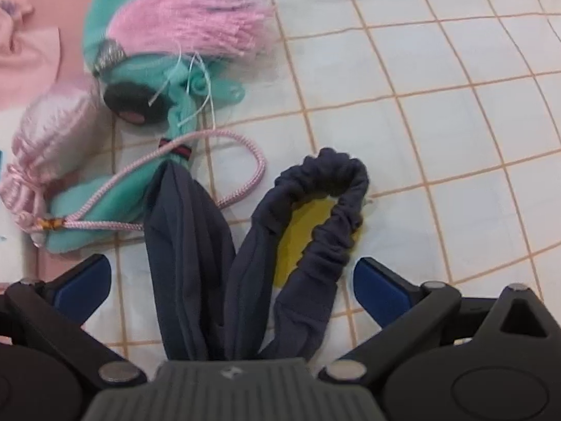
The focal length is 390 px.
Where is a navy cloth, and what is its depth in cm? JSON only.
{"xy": [212, 292], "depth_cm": 14.1}
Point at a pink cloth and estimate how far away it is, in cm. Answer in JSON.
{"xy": [3, 64], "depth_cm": 21.8}
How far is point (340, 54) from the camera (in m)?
0.20
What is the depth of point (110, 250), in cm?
17.4
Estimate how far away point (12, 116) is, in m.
0.19
